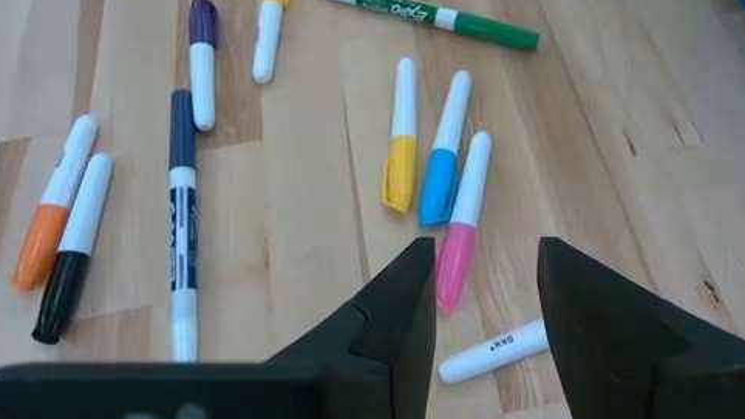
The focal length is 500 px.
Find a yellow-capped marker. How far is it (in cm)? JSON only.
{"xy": [401, 163], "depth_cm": 23.5}
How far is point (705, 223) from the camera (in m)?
0.233
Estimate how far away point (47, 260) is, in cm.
21.9
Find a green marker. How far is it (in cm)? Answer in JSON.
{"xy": [476, 27], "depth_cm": 27.5}
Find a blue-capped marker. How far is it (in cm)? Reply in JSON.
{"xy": [442, 164], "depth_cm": 23.4}
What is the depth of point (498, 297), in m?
0.218
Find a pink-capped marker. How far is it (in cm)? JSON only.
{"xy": [462, 229], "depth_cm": 22.0}
